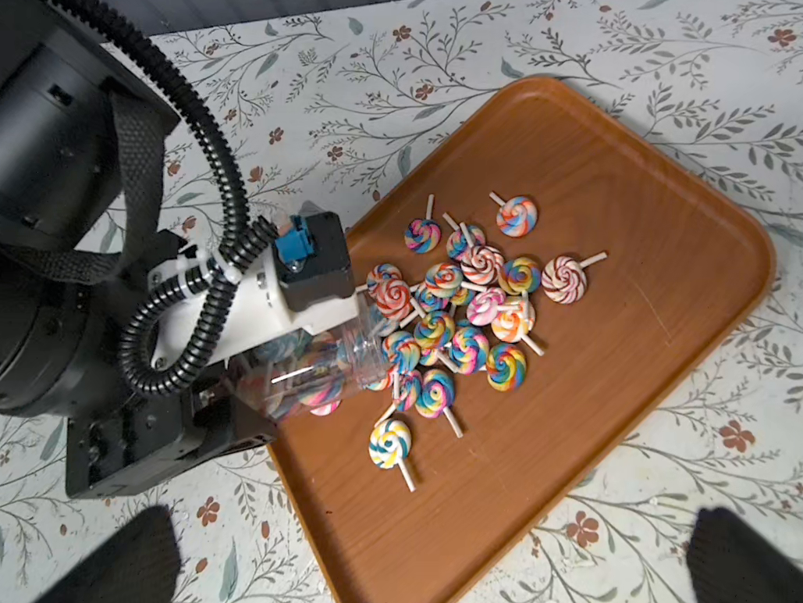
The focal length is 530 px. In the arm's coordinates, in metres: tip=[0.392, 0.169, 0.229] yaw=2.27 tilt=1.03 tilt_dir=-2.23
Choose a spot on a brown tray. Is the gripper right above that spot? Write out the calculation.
Brown tray: at (404, 550)
Going straight down, the gripper lands at: (577, 563)
Offset right in the picture ≈ -0.094 m
Offset up in the picture ≈ 0.006 m
Picture right, in the arm's axes = (cos(yaw), sin(yaw)) = (cos(2.27), sin(2.27)) = (-0.644, 0.765)
Picture up, in the arm's axes = (-sin(yaw), cos(yaw)) = (-0.765, -0.644)
Move = offset right × picture right + offset up × picture up = -0.094 × (-0.644, 0.765) + 0.006 × (-0.765, -0.644) = (0.056, -0.076) m
Goal = tip + move = (0.392, 0.169) + (0.056, -0.076) = (0.448, 0.093) m
Distance to move = √(0.056² + (-0.076)²) = 0.094 m
Lined up (within 0.02 m)? 0.094 ≥ 0.02, so no
